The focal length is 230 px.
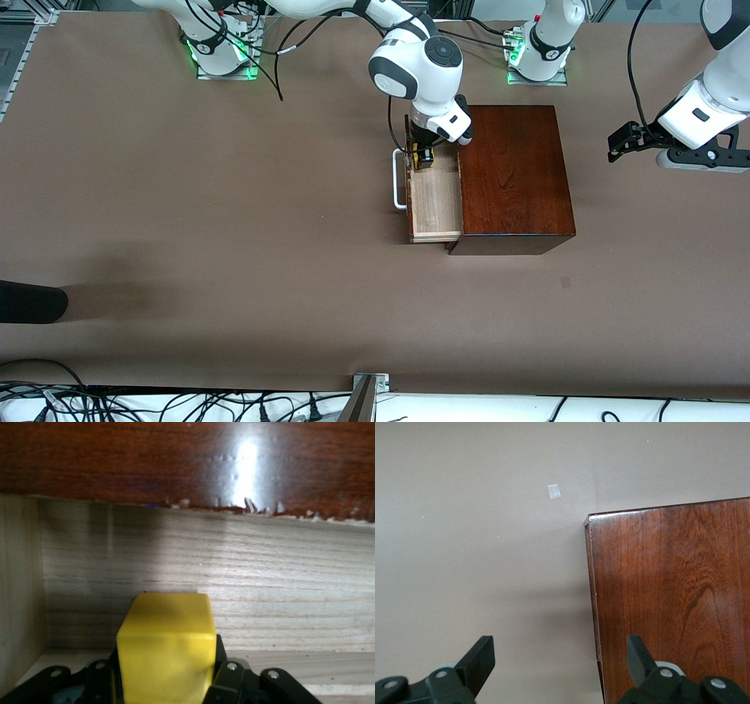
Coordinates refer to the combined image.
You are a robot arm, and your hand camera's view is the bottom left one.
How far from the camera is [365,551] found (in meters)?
0.183

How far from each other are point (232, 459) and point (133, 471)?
1.28 inches

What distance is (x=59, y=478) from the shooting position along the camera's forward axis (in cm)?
6.9

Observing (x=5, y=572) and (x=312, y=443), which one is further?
(x=5, y=572)

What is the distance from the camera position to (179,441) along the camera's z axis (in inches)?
2.79

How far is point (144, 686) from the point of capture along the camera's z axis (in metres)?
0.122

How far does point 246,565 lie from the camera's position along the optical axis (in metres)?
0.176

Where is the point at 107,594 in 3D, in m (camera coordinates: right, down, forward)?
(-0.061, 0.022, 0.168)

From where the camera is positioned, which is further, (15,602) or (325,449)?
(15,602)

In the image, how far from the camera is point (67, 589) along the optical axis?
0.164 meters

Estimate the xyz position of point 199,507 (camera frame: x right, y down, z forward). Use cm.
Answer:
(0.4, -1.9, 7.6)

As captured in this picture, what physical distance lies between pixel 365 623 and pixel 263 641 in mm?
93

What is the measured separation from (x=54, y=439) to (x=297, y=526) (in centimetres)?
16.3

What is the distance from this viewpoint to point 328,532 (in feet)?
0.580

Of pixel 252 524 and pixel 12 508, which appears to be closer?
pixel 12 508

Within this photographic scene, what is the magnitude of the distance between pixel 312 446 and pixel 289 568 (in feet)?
0.391

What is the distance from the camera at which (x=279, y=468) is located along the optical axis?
0.248ft
